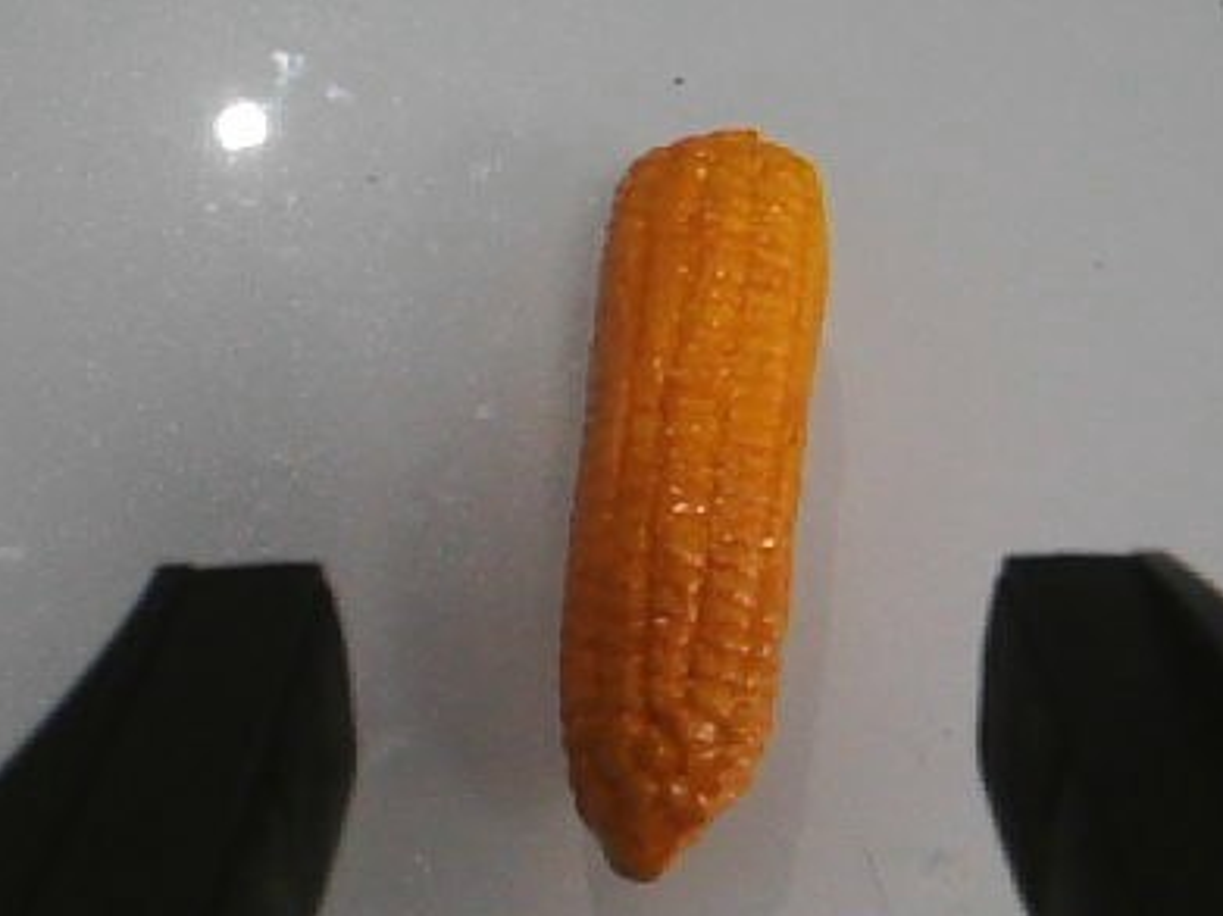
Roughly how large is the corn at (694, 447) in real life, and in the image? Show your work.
Actual size ~ 13.5 cm
Endpoints: (643, 881), (732, 129)
Size in pixels = sqrt((732 - 643)**2 + (881 - 129)**2) = 757 px
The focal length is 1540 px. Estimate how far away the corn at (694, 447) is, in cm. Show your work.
Depth = focal length * actual size / size in pixels = 1540 * 13.5 / 757 = 27.5 cm
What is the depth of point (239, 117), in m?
0.33
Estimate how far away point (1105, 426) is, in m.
0.32
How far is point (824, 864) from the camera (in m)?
0.27
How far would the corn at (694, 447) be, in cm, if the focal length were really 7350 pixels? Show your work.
Depth = focal length * actual size / size in pixels = 7350 * 13.5 / 757 = 131.1 cm
